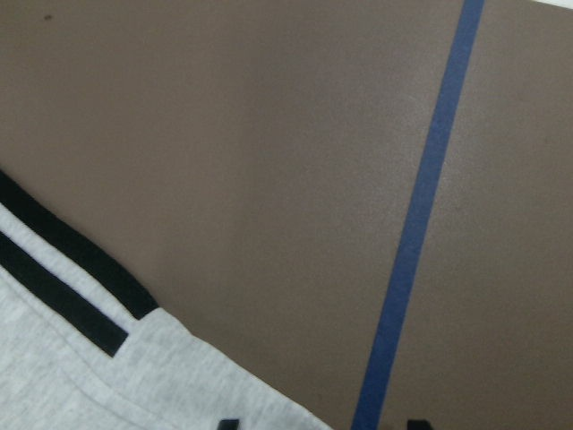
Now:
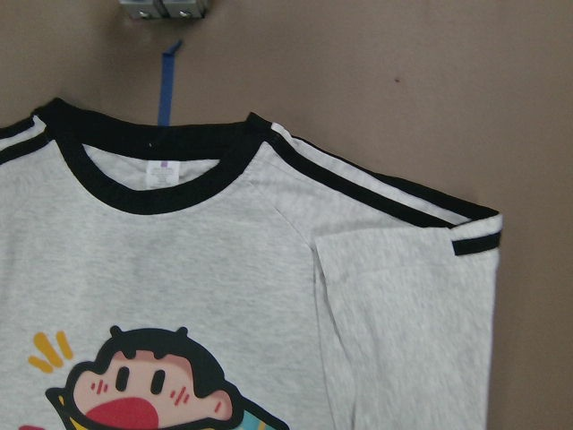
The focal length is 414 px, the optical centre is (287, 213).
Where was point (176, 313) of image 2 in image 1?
out of view
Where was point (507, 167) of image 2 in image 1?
[144, 170]
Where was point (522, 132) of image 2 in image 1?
[188, 126]
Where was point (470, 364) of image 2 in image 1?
out of view
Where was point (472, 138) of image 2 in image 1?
[112, 116]
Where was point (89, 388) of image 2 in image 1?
out of view
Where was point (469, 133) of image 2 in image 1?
[111, 109]
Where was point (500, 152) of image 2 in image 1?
[144, 147]
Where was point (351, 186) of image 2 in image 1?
out of view
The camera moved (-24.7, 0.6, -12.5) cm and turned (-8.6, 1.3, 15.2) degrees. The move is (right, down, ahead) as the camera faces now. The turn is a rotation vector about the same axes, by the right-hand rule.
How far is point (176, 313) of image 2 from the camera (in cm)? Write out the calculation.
Match in image 1: out of view, so can't triangulate
Estimated depth ≈ 31.7 cm
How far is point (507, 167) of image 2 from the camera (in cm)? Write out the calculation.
Match in image 1: (144, 170)
Lens distortion: small
Corrected for the turn = (144, 170) rotated by (8.6, -1.3, -15.2) degrees = (116, 148)
Shift in x = 116 - 507 = -391 px
Pixels from centre = 116 - 287 = -171 px
Depth = (focal length · move right - pixels from centre · move ahead) / shift = (414 · (-24.7) - (-171) · (-12.5)) / (-391) = (-10225.8 - 2137.5) / (-391) = -12363.3 / (-391) = 31.6 cm
